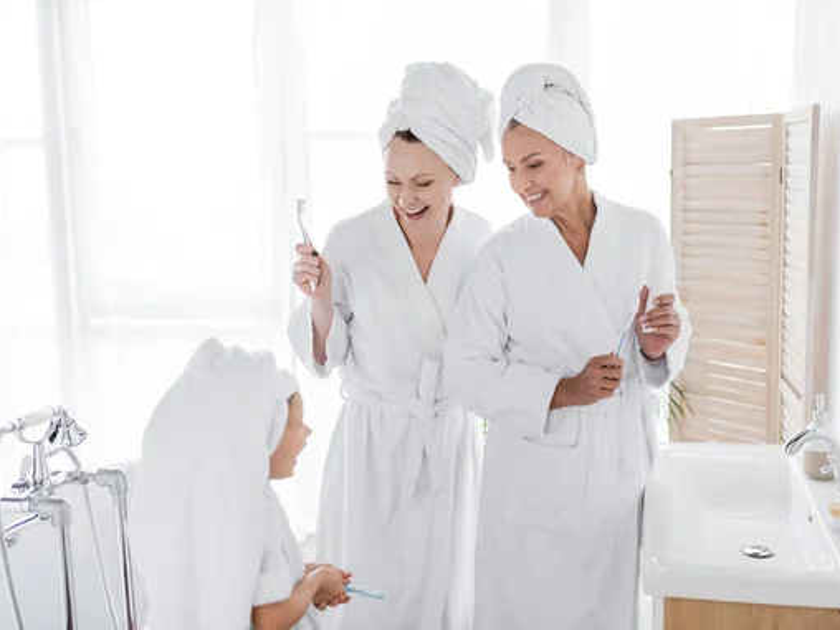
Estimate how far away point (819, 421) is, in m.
1.910
